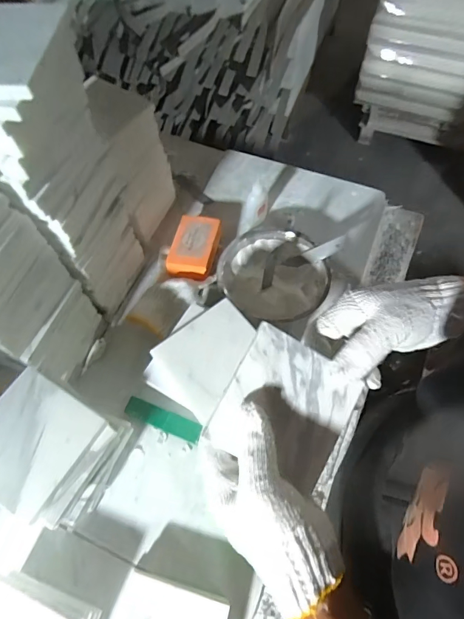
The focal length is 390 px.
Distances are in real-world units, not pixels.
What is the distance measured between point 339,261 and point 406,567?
1.396 ft

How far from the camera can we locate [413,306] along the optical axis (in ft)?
1.00

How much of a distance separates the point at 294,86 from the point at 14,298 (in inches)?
62.04

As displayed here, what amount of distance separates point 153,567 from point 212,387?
0.20 meters

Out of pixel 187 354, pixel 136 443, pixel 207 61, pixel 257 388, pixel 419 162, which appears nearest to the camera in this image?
pixel 257 388

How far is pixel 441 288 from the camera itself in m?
0.32

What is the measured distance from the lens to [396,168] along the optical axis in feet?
5.96

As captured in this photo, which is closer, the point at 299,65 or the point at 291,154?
the point at 299,65

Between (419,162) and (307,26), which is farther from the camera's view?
(419,162)

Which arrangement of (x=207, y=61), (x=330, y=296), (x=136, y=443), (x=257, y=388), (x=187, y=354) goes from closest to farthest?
(x=257, y=388) < (x=187, y=354) < (x=136, y=443) < (x=330, y=296) < (x=207, y=61)

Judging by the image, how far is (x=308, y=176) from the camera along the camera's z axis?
0.65 m

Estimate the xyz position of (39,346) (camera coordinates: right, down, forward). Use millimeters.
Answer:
(-202, 39, 409)

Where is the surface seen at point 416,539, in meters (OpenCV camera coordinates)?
(0.096, 0.119, 0.202)

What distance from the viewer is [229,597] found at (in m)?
0.39

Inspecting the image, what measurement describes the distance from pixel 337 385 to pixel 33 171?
29.7 centimetres

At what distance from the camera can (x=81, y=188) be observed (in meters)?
0.38

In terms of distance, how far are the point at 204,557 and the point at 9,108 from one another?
0.44m

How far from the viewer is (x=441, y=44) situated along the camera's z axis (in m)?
1.41

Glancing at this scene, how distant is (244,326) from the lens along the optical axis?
16.39 inches

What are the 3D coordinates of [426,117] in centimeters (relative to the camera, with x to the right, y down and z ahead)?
(81.0, -79.8, 162.2)

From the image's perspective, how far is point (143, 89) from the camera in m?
1.58

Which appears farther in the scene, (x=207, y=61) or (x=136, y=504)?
(x=207, y=61)

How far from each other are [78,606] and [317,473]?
11.22 inches
